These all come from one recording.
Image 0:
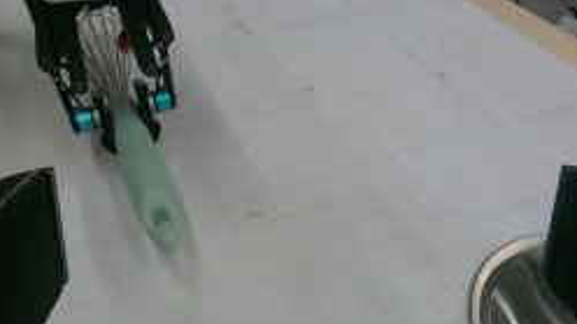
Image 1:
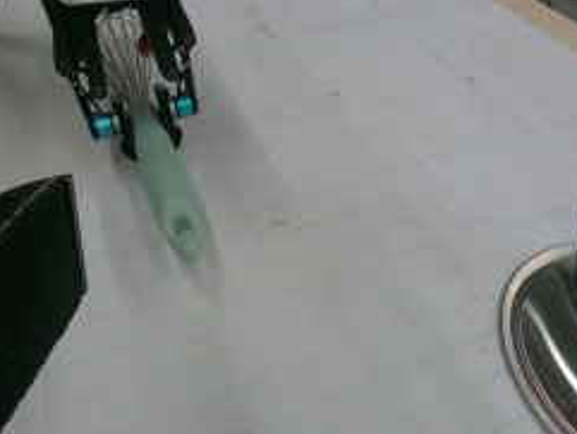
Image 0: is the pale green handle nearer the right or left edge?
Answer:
left
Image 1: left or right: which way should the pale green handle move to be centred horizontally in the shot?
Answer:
right
